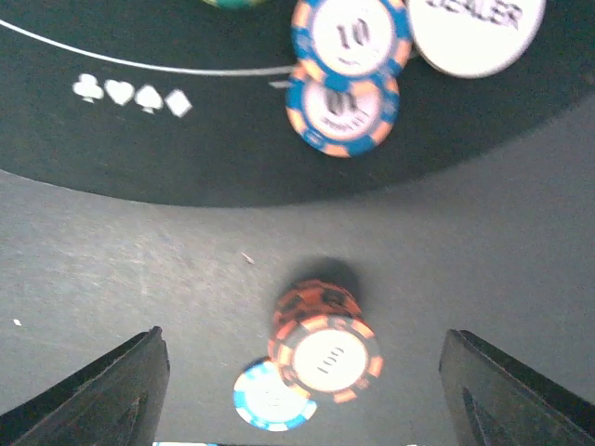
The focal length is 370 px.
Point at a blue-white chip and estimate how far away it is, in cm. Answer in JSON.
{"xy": [267, 404], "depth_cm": 17.2}
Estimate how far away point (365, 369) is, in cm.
14.1
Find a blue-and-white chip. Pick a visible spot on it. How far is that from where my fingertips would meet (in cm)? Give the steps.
Where the fingertips would meet: at (304, 350), depth ≈ 9.6 cm
Blue-and-white chip: at (350, 42), depth ≈ 12.5 cm
Ahead = object depth - fingertip depth = 12.5 - 9.6 = 2.9 cm
Right of the fingertips ≈ 1.7 cm
Down from the fingertips ≈ -9.6 cm
Distance = sqrt(ahead^2 + right^2 + down^2) = sqrt(2.9^2 + 1.7^2 + (-9.6)^2) = 10.2 cm
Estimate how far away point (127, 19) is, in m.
0.125
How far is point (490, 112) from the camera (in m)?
0.140
